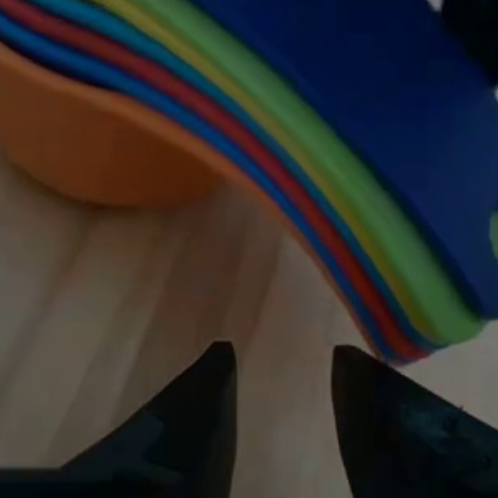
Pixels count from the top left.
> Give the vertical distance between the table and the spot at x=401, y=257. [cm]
6.0
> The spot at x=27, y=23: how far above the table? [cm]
5.6
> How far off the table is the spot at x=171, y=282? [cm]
0.0
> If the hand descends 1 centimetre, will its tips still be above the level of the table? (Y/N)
Y
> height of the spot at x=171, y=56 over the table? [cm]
6.3
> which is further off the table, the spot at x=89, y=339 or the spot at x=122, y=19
spot at x=122, y=19
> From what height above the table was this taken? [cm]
12.8
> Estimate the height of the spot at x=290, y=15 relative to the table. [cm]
7.1
